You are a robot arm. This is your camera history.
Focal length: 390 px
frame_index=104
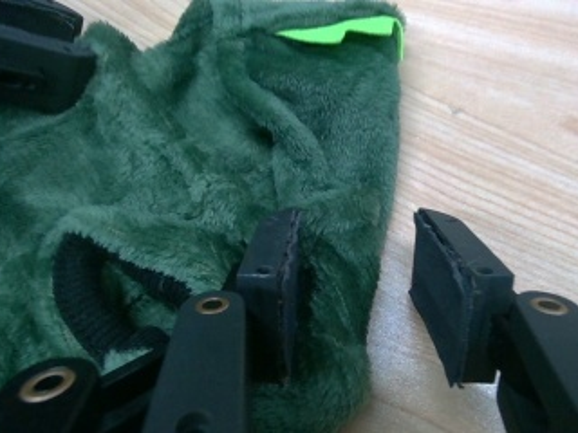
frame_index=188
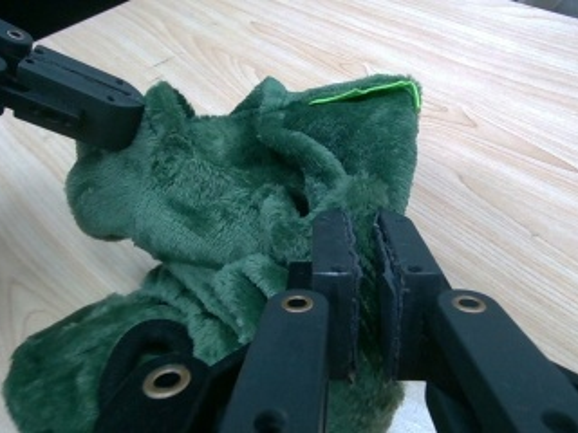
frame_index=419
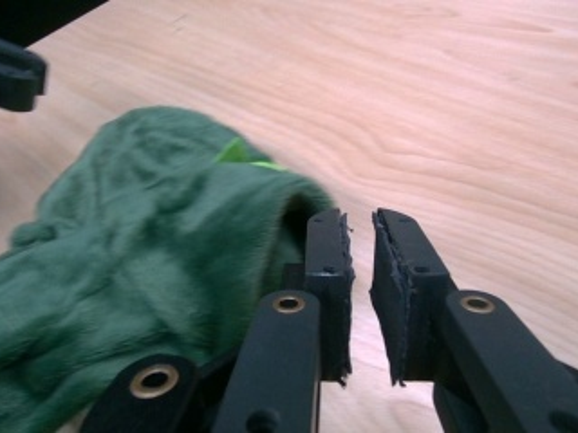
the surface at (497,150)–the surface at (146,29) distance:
38.0cm
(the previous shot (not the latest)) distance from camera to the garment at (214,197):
14.9cm
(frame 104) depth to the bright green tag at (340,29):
11.8cm
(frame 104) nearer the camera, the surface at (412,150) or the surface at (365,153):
the surface at (365,153)
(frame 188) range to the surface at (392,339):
7.8cm
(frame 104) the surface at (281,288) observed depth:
6.9cm
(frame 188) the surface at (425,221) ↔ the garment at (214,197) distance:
13.3cm
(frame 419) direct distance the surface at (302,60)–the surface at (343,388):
25.5cm
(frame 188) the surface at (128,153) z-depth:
16.6cm
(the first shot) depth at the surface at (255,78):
11.5cm
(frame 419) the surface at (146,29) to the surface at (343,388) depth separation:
27.0cm
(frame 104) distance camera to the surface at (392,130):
10.6cm
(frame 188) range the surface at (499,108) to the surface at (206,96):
23.0cm
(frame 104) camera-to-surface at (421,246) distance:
8.7cm
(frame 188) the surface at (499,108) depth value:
27.5cm
